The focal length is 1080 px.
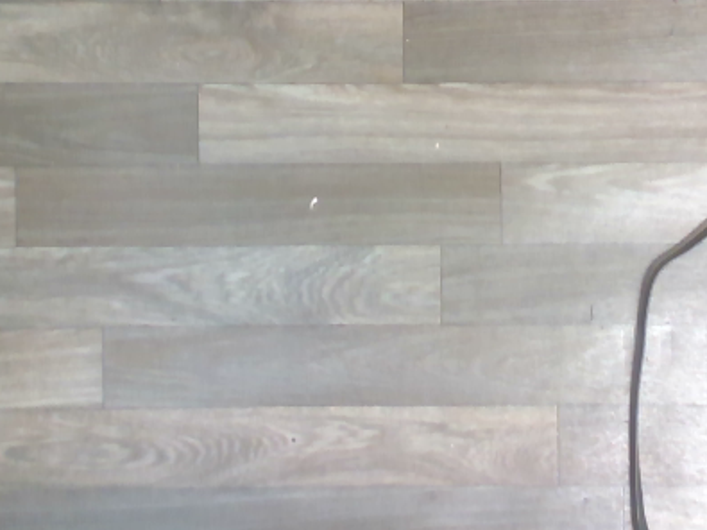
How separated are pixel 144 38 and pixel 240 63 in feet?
0.261

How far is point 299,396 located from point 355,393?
0.045 m

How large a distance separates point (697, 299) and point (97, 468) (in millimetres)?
503

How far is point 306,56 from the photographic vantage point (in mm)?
872

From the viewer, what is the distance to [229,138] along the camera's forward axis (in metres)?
0.879

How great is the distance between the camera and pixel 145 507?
90.2cm

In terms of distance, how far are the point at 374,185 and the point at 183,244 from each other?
16.2cm

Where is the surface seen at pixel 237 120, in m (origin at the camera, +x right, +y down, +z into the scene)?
(-0.094, -0.117, 0.878)

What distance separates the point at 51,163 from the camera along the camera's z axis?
34.94 inches

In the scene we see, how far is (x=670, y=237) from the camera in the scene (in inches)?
34.14

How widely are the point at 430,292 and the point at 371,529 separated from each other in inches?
7.78

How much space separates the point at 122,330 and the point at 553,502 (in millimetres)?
376

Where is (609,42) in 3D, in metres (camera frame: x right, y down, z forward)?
(0.206, -0.180, 0.860)

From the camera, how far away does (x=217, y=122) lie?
0.879 metres

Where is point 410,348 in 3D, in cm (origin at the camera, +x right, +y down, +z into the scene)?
(4.7, 6.8, 88.3)

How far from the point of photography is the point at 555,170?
2.849ft

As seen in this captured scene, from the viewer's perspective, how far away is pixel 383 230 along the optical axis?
878 mm

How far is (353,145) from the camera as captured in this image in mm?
875
